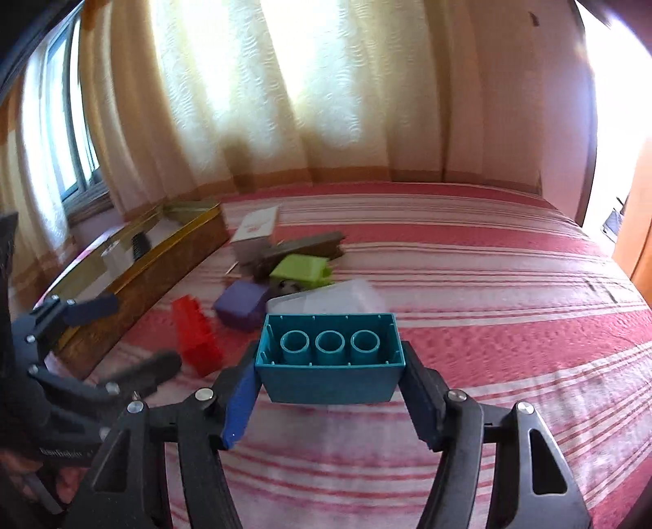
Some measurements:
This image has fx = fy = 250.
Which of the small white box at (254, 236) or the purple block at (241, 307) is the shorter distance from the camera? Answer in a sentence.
Out of the small white box at (254, 236) and the purple block at (241, 307), closest to the camera is the purple block.

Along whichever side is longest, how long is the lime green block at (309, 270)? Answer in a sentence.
The longest visible dimension of the lime green block at (309, 270) is 45 mm.

